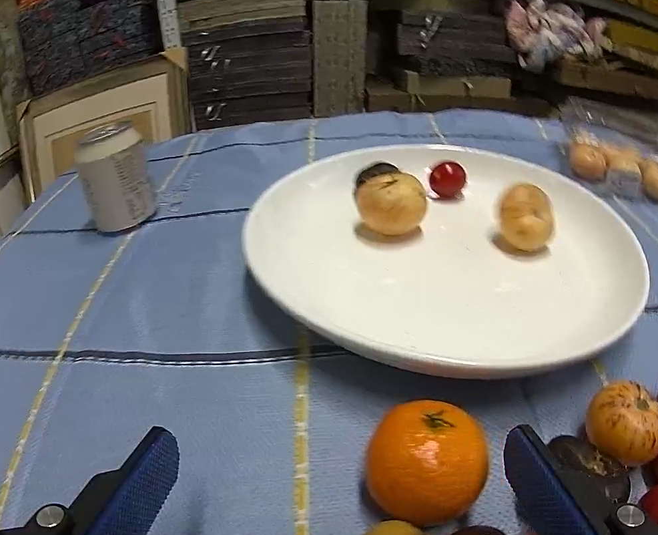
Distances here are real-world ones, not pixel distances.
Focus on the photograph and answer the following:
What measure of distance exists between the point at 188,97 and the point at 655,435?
4.504 ft

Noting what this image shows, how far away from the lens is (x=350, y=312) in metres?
0.221

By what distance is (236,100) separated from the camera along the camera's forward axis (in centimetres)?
122.8

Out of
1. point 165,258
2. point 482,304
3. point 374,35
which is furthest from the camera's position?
point 374,35

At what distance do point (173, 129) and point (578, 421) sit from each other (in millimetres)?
1255

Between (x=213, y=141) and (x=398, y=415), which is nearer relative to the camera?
(x=398, y=415)

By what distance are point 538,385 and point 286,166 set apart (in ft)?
1.059

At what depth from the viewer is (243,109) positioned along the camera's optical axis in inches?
49.15

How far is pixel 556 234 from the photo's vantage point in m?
0.276

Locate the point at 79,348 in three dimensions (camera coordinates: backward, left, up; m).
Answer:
(-0.220, 0.157, -0.046)

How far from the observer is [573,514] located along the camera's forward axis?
6.2 cm

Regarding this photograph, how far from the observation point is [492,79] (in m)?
1.166

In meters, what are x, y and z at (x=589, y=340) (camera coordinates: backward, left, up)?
(-0.161, -0.121, -0.031)

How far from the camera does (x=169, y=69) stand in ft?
3.512

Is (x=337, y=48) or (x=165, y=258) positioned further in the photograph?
(x=337, y=48)

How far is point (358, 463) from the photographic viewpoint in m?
0.156

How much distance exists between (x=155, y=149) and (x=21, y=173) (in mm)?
1135
